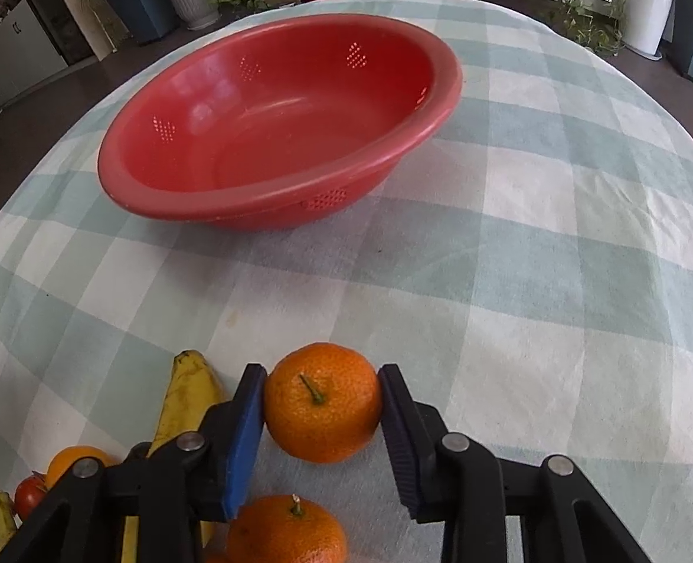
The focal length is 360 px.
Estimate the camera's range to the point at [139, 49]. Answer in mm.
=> 1844
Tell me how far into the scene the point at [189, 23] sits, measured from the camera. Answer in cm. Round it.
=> 168
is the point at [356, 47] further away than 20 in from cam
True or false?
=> false
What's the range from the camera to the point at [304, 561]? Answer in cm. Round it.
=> 8
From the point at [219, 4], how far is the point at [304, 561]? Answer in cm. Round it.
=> 247
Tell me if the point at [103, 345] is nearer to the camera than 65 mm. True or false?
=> false
